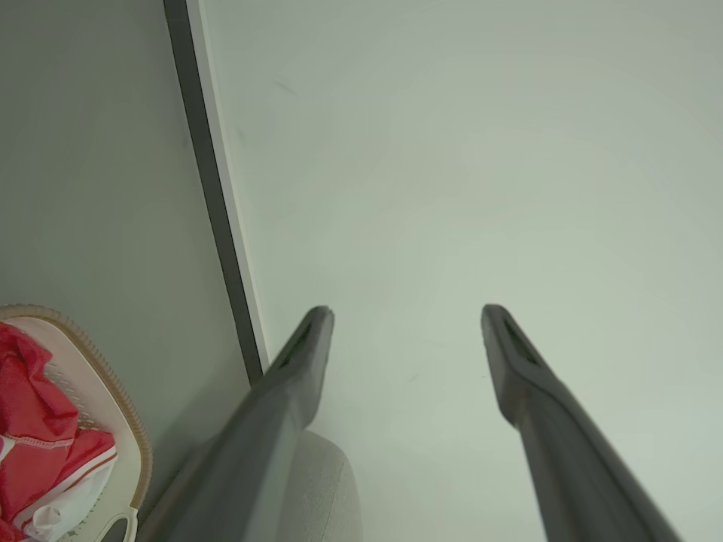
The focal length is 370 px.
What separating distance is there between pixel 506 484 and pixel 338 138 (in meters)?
1.024

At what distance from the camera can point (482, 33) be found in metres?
0.571

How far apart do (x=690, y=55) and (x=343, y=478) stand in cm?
92.8

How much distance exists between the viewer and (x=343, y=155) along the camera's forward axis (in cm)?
69.9

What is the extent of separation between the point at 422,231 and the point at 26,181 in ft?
1.915

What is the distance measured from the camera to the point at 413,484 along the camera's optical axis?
1.064 m

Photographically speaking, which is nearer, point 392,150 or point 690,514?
point 392,150

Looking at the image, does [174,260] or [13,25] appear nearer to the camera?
[13,25]

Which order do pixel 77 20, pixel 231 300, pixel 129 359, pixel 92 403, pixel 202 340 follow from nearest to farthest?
pixel 92 403 → pixel 77 20 → pixel 129 359 → pixel 202 340 → pixel 231 300

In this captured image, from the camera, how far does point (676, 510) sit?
0.884 m

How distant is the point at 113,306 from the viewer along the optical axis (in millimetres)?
586

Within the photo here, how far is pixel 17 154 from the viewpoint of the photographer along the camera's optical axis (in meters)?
0.450

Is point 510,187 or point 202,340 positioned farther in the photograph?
point 202,340

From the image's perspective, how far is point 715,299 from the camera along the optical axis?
651 millimetres

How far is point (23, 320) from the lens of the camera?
1.124ft

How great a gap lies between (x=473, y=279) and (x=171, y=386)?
629 mm

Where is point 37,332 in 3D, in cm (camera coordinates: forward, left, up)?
(35.9, 30.2, -5.8)

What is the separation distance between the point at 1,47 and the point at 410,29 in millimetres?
523

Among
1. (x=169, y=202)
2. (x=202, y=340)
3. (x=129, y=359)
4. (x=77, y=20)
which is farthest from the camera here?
(x=202, y=340)

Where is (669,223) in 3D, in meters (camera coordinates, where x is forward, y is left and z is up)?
(0.619, -0.572, 0.089)

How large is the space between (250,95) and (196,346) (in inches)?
19.81

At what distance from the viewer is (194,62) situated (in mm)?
676

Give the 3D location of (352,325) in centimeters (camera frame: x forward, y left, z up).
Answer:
(86.1, 2.0, -12.9)
